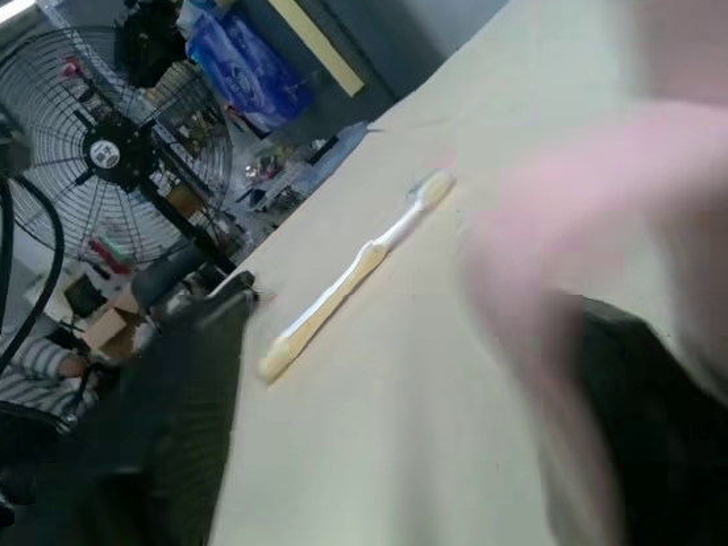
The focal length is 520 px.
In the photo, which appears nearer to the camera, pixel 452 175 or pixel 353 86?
pixel 452 175

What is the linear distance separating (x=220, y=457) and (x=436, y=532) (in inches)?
4.19

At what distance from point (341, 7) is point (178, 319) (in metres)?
0.977

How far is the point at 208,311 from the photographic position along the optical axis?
8.8 cm

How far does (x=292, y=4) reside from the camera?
0.902 meters

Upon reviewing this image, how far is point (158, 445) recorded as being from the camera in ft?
0.200

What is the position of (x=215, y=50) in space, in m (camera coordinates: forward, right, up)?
(1.157, -0.333, 0.499)

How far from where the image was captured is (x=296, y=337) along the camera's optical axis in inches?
12.72

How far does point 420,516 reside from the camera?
170 millimetres

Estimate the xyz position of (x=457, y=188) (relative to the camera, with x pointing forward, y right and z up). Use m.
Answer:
(0.356, 0.064, 0.058)

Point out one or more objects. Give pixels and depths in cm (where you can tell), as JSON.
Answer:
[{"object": "floor fan", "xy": [116, 157]}, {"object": "toothbrush", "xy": [353, 275], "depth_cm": 33.3}]

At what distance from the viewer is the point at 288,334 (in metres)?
0.323

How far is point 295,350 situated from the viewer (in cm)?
32.7

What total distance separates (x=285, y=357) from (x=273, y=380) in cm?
2.9

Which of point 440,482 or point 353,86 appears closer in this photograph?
point 440,482

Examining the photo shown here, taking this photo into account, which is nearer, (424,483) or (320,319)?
(424,483)

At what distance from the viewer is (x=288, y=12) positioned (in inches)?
35.70

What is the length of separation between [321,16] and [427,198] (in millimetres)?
728
